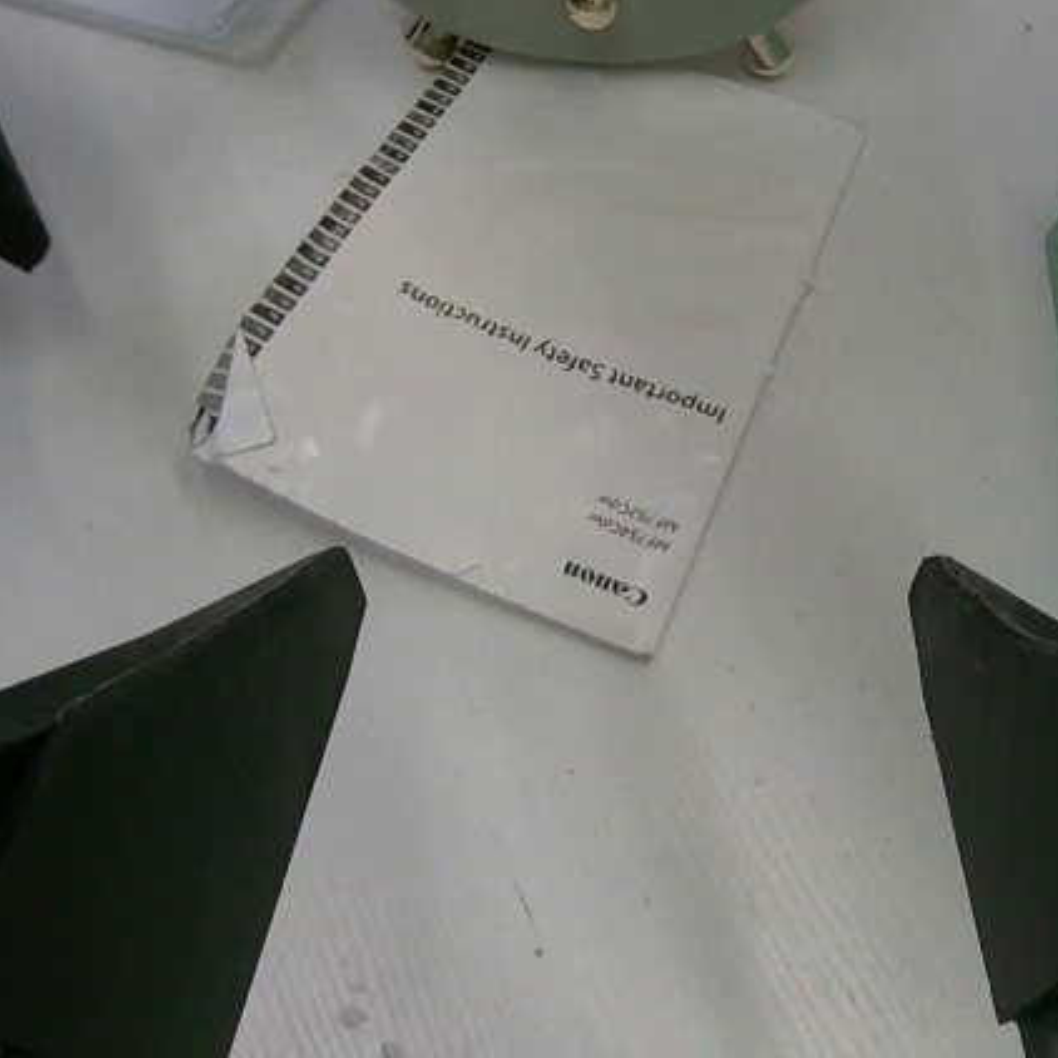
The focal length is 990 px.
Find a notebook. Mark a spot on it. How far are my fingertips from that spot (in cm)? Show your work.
Where the fingertips would meet: pixel (633, 580), depth ≈ 14.9 cm
Notebook: pixel (500, 369), depth ≈ 36.9 cm
Forward = object depth − fingertip depth = 36.9 − 14.9 = 22.0 cm
Right of the fingertips ≈ -5.9 cm
Down from the fingertips ≈ -5.5 cm
Distance = √(forward² + right² + down²) = √(22.0² + (-5.9)² + (-5.5)²) = 23.4 cm
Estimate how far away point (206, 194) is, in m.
0.411
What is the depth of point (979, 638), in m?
0.122
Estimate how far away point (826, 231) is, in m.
0.411
